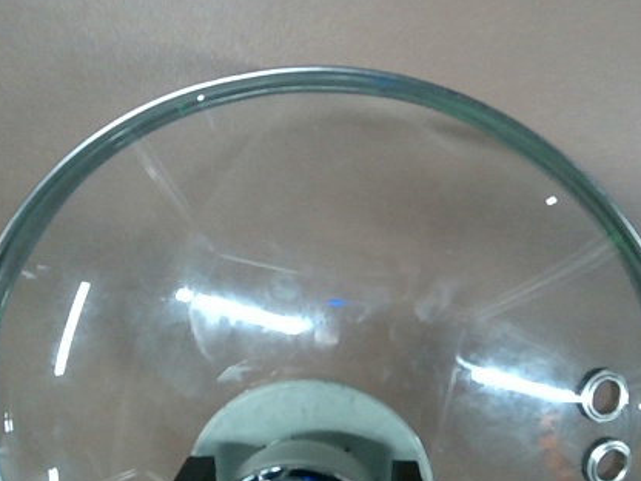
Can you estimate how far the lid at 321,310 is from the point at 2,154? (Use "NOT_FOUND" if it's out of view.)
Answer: ~0.166 m.
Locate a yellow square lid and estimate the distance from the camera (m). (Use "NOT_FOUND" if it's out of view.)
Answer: NOT_FOUND
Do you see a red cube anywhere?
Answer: No.
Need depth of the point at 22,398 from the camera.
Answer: ~0.231 m.
